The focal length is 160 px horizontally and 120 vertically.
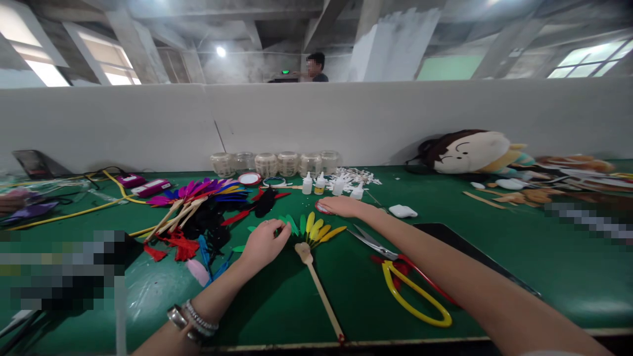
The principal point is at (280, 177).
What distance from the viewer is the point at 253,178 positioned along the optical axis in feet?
1.841

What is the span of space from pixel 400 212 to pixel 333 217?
0.559 feet

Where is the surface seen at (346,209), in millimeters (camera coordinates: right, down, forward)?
(152, 97, 359)

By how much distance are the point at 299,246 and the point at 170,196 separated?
17.43 inches

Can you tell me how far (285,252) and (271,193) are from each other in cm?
23.3

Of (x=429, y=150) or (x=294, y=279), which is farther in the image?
(x=429, y=150)

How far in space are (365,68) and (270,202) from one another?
6.611ft

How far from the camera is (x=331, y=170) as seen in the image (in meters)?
0.635

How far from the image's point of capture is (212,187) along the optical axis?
1.612 feet

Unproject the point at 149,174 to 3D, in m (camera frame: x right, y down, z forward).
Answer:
(-0.587, -0.019, 0.692)

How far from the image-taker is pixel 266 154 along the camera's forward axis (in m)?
0.589

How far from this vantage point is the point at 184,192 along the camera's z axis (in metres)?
0.489

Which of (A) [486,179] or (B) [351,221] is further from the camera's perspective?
(A) [486,179]

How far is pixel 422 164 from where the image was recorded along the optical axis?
2.185 feet

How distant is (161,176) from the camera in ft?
2.219

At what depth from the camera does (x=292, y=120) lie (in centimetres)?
60.7

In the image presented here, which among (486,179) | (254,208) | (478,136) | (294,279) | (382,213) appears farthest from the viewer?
(486,179)

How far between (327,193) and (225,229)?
0.327 metres

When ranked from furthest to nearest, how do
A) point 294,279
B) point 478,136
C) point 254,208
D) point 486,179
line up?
1. point 486,179
2. point 478,136
3. point 254,208
4. point 294,279

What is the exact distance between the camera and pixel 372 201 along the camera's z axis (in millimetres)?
467

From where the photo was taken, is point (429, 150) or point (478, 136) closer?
point (478, 136)

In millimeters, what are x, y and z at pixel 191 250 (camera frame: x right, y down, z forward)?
(-182, 196, 316)

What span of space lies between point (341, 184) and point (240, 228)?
12.97 inches
